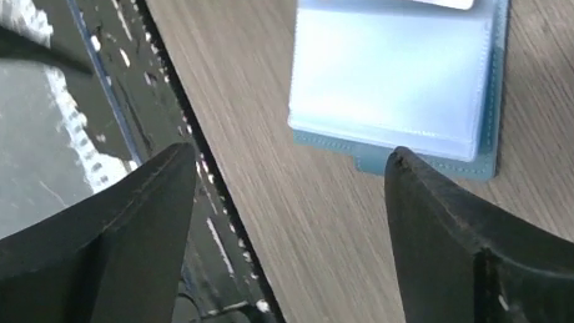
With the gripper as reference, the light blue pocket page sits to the right.
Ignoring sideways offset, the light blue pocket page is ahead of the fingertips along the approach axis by 8 centimetres.
